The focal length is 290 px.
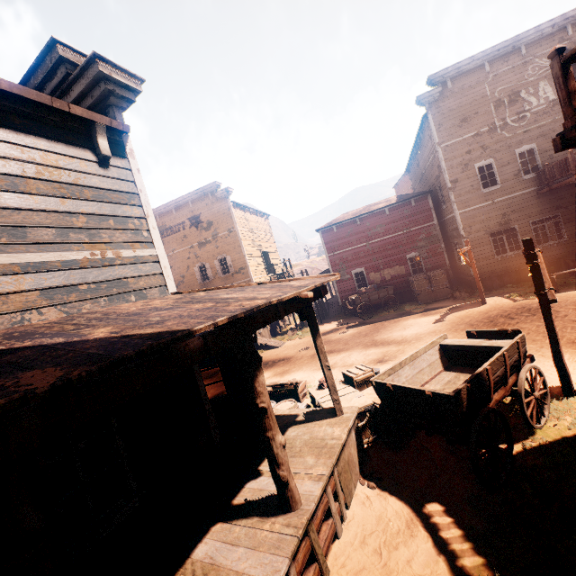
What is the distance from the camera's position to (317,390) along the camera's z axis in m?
7.91

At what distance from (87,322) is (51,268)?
117cm

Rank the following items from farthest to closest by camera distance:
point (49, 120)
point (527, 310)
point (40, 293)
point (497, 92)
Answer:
point (497, 92), point (527, 310), point (49, 120), point (40, 293)

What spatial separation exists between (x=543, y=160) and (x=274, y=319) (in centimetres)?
1957

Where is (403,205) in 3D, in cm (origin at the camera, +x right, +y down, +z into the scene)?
(822, -585, 2047)

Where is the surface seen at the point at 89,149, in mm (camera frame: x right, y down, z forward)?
(-3042, -2117, 4414)

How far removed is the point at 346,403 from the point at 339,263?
54.0 feet

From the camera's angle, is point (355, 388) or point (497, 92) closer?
point (355, 388)

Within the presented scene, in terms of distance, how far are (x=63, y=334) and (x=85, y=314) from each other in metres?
1.15

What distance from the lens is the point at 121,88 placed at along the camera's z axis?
491 centimetres

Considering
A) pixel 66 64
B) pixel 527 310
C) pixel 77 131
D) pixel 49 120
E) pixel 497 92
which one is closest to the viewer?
pixel 49 120

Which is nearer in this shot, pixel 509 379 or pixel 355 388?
pixel 509 379

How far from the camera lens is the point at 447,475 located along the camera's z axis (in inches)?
192

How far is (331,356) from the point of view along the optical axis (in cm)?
1345

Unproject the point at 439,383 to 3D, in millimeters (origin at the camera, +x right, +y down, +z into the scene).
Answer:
(3176, 2007, 6031)

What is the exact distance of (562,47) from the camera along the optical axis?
395 cm

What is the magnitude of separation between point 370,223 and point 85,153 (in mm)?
19432

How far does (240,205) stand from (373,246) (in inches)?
440

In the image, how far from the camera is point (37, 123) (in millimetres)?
3871

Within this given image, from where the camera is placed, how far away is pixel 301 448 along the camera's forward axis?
5.08 metres

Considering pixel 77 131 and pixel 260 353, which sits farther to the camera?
pixel 260 353

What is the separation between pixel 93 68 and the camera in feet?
15.0

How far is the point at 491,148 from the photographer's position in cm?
1617
